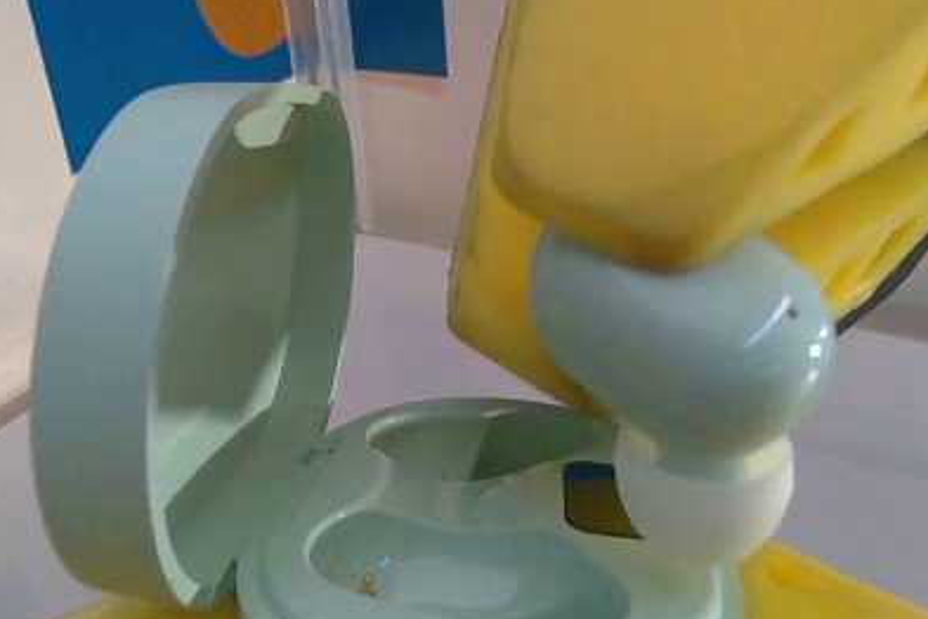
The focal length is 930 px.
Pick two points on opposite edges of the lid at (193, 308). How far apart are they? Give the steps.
Physical size ~ 3.7 cm
Edge pixels: (140, 597), (235, 86)
Size in pixels = sqrt((235 - 140)**2 + (597 - 86)**2) = 520 px
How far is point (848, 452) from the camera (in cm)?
53.2
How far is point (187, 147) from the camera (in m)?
0.061
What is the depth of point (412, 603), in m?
0.068
